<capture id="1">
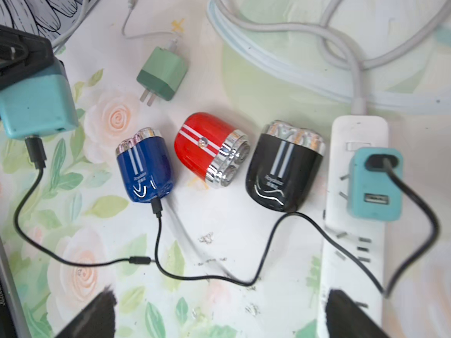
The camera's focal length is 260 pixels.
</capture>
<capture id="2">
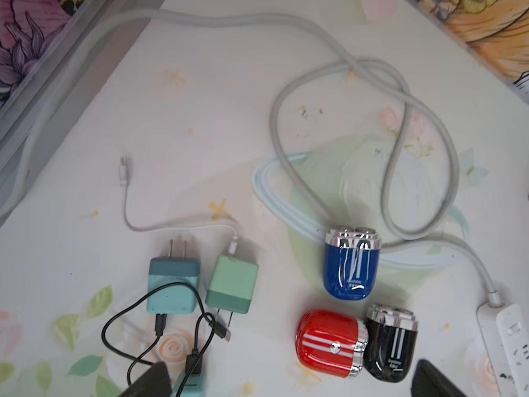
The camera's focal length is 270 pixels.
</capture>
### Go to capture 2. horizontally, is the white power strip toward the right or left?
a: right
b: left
a

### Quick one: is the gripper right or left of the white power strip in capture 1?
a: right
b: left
b

